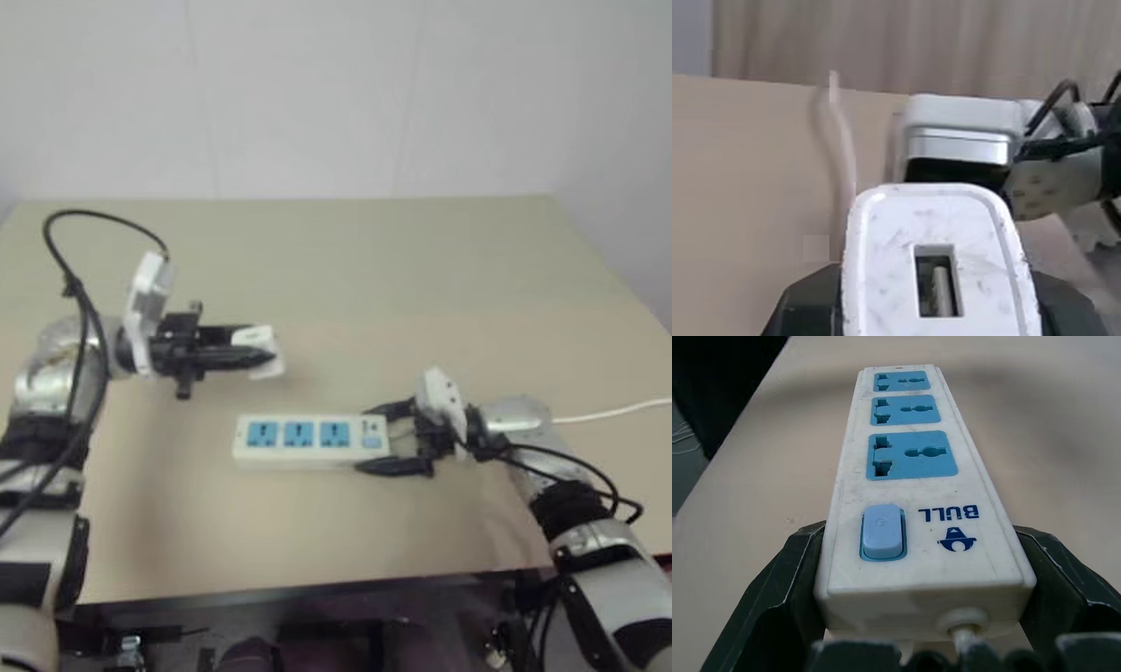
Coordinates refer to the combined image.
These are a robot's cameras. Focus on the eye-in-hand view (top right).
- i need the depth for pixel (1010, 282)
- Roughly 3.1 inches
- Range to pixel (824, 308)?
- Roughly 3.1 inches
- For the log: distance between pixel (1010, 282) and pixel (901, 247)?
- Roughly 0.6 inches
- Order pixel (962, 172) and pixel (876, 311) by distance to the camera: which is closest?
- Pixel (876, 311)
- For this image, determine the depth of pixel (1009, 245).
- Roughly 3.3 inches
